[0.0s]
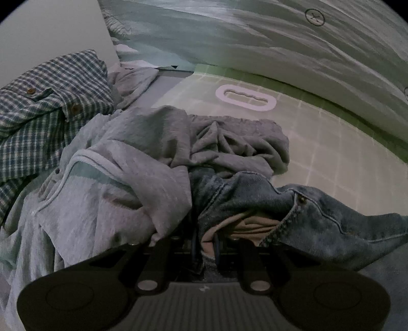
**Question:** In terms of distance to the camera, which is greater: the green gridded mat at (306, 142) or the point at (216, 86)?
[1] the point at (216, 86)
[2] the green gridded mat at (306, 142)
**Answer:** [1]

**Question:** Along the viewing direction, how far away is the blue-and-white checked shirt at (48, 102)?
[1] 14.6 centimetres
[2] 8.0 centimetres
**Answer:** [1]

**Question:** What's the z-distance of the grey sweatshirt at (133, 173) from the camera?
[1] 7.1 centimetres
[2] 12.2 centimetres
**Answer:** [2]

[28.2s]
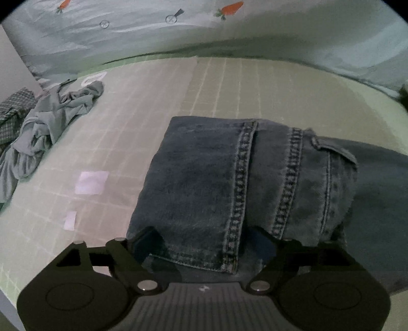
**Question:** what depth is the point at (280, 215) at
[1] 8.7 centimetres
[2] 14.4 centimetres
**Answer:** [2]

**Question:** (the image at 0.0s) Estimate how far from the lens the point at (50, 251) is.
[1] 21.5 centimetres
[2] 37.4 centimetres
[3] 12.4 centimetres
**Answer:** [3]

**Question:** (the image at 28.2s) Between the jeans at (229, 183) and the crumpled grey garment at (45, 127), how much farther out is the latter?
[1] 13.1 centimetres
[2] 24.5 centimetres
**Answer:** [1]

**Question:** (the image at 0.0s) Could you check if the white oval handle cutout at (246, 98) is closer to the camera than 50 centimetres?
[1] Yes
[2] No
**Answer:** [1]

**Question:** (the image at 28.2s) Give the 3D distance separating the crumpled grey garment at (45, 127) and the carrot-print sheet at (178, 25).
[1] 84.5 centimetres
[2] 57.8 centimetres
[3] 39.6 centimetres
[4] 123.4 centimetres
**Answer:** [3]

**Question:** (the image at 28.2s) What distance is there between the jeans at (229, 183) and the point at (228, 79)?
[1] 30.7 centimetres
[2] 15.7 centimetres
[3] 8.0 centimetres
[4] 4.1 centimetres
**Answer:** [1]

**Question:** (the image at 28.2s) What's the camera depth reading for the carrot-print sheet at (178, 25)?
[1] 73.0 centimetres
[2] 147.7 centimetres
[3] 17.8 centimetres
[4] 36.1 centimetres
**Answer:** [4]

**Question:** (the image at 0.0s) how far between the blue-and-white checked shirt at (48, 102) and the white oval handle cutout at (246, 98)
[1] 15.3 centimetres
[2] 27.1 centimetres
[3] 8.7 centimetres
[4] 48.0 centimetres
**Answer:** [2]

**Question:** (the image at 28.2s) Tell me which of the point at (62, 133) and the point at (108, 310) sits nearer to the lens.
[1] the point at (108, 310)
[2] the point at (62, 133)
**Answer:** [1]

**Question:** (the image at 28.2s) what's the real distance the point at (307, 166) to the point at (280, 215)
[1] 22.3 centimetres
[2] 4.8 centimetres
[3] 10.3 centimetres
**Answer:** [2]

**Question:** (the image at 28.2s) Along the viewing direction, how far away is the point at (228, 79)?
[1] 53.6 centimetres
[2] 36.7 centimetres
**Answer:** [2]

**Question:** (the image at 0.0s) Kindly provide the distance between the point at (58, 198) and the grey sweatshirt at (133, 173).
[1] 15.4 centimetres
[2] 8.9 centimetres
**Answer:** [2]

